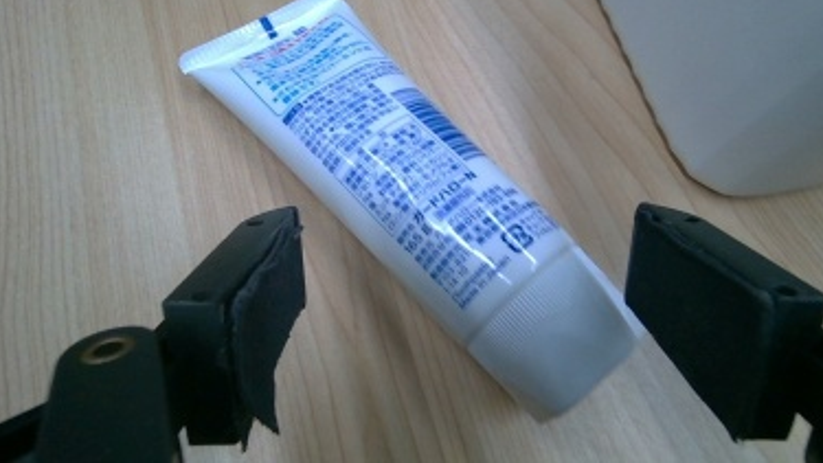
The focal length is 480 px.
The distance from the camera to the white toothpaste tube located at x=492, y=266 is 10.8 cm.
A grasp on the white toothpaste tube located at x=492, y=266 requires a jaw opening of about 3.9 cm.
